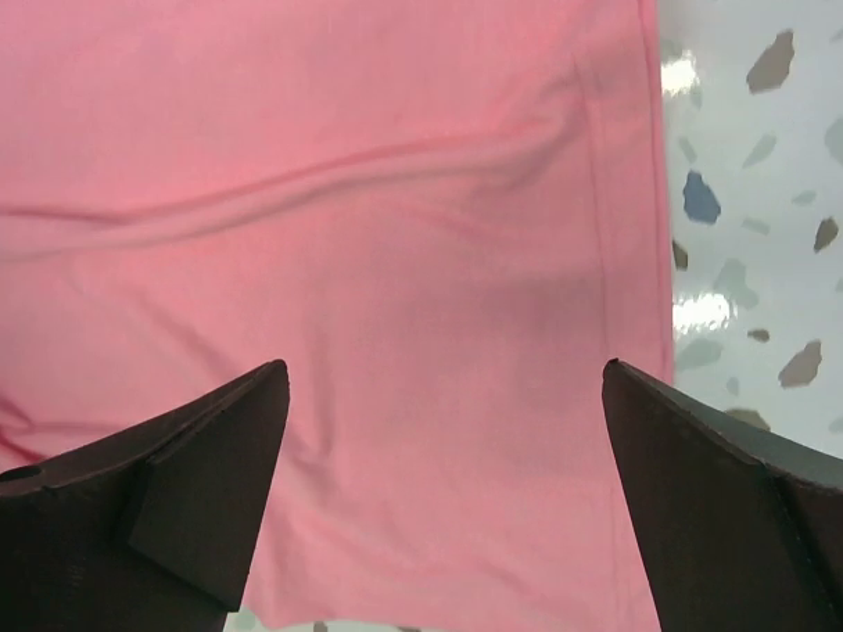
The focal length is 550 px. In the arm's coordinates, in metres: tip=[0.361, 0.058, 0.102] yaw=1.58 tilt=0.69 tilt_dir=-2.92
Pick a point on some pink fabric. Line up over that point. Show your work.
Pink fabric: at (380, 178)
Going straight down, the gripper lands at: (483, 306)
Error right in the picture ≈ -0.043 m
Error up in the picture ≈ 0.055 m
Picture right, in the arm's axes = (cos(yaw), sin(yaw)) = (cos(1.58), sin(1.58)) = (-0.009, 1.000)
Picture up, in the arm's axes = (-sin(yaw), cos(yaw)) = (-1.000, -0.009)
Move = error right * picture right + error up * picture up = -0.043 * (-0.009, 1.000) + 0.055 * (-1.000, -0.009) = (-0.055, -0.043) m
Target = tip + move = (0.361, 0.058) + (-0.055, -0.043) = (0.306, 0.015) m
Length of the move = sqrt((-0.055)^2 + (-0.043)^2) = 0.070 m
Lined up already (within 0.02 m)? 0.070 >= 0.02, so no
